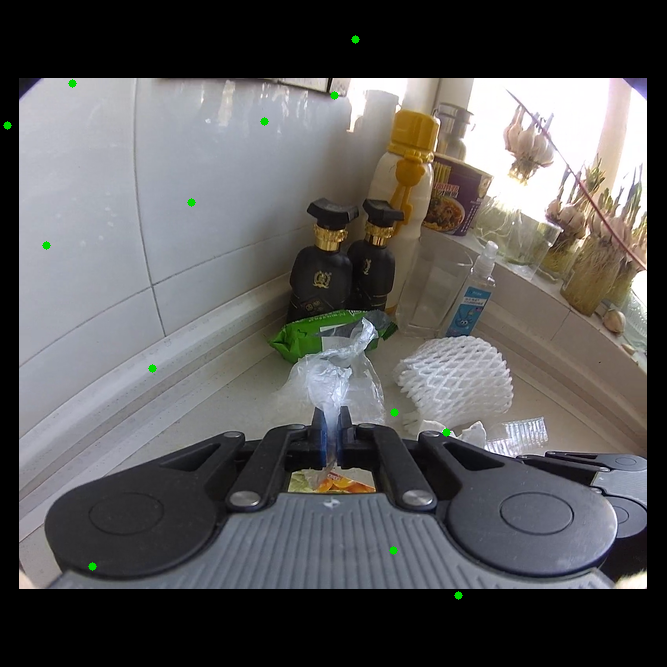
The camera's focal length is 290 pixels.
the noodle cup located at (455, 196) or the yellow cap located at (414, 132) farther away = noodle cup
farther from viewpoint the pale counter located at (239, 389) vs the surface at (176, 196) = pale counter located at (239, 389)
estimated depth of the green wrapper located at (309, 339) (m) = 0.25
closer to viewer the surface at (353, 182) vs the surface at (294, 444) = surface at (294, 444)
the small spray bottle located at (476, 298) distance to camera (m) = 0.31
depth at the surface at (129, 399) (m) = 0.19
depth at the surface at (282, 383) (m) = 0.27
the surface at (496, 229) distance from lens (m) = 0.33
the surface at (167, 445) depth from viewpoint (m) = 0.20
